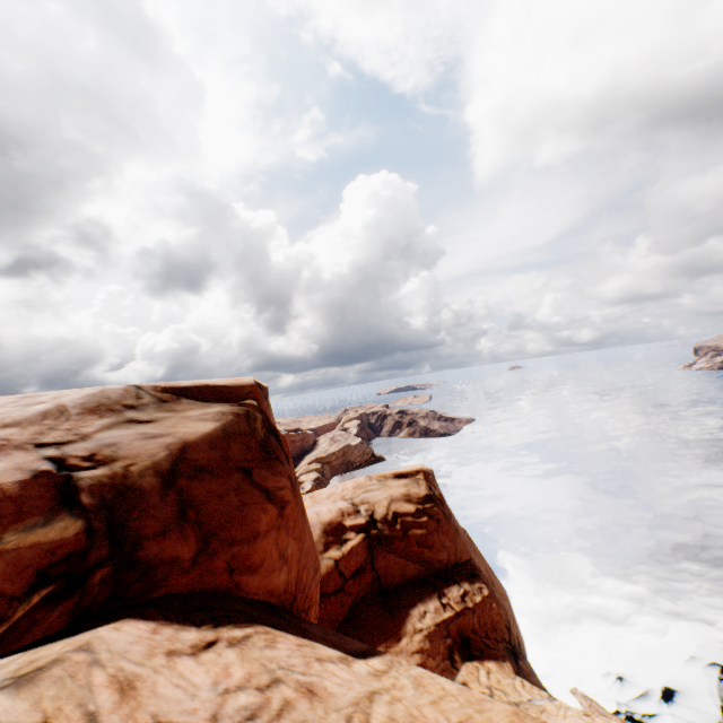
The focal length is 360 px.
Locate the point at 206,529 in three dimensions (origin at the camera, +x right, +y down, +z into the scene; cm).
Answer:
(-283, 305, 658)

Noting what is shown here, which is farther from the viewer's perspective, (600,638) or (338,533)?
(600,638)

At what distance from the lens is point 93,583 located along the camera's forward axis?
5.00 m

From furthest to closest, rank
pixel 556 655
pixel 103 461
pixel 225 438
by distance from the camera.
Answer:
pixel 556 655 > pixel 225 438 > pixel 103 461

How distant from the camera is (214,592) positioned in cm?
637

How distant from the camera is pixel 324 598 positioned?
53.7 ft

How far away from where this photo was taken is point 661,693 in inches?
1078

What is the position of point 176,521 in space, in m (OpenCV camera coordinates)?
(-3.23, 2.80, 6.32)

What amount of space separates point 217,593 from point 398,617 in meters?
14.8

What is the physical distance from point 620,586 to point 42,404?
172 ft

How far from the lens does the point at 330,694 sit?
4797 mm

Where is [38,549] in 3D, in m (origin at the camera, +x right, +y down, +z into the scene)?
(-4.27, 2.49, 4.78)

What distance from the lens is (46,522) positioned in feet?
16.7

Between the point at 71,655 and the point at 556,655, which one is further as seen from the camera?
the point at 556,655

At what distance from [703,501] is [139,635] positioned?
74.6 metres

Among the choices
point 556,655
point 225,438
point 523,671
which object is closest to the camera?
point 225,438

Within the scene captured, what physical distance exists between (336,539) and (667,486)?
2642 inches

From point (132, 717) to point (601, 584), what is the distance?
50.8 metres

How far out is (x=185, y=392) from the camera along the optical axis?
31.4ft

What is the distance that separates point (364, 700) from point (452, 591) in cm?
1729

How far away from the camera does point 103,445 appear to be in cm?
694

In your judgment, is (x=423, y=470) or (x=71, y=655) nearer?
(x=71, y=655)

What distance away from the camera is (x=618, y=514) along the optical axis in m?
53.8
